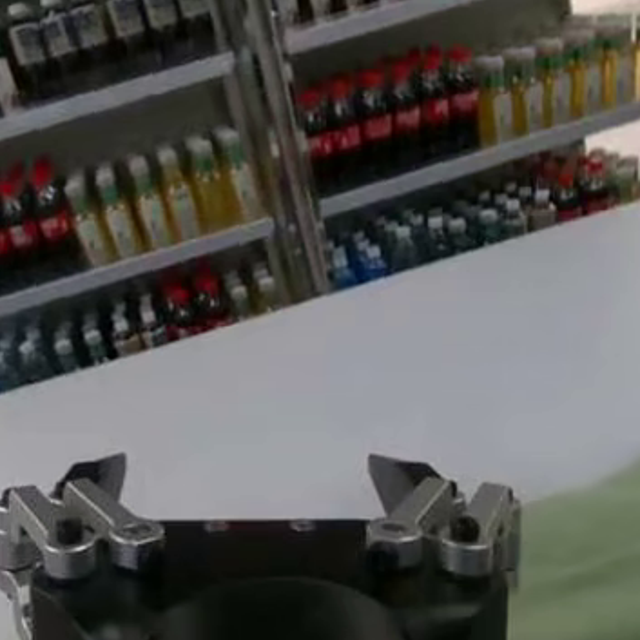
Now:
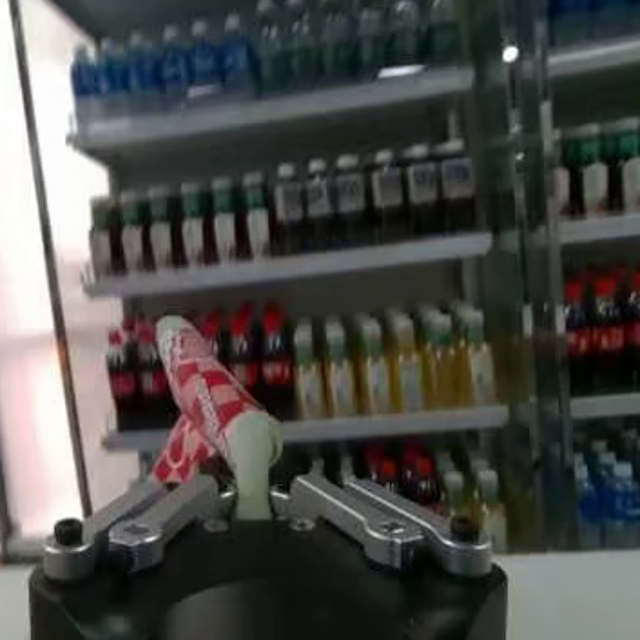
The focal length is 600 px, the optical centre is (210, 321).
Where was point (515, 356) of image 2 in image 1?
[267, 169]
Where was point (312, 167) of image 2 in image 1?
[44, 3]
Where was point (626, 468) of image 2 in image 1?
[376, 250]
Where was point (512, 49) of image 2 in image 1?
out of view
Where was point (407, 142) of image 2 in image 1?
out of view
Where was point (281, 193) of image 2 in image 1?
[17, 37]
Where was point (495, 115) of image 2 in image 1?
out of view
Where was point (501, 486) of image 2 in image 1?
[277, 286]
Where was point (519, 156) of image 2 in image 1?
out of view
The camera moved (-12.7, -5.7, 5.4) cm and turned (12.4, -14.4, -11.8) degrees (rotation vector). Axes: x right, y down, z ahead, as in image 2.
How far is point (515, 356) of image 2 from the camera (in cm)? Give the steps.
Match in image 1: (267, 169)
Lens distortion: small
With the camera's turn undone = (267, 169) rotated by (-12.4, 14.4, 11.8) degrees = (440, 328)
Disparity in x = 440 − 515 = -75 px
Pixels from centre = 440 − 210 = 230 px
Depth = (focal length × move right − pixels from centre × move ahead) ÷ disparity = (600 × (-12.7) − 230 × 5.4) ÷ (-75) = (-7620 − 1242) ÷ (-75) = -8862 ÷ (-75) = 118.2 cm
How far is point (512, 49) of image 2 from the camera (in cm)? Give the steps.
Match in image 1: out of view, so can't triangulate
Estimated depth ≈ 107.6 cm
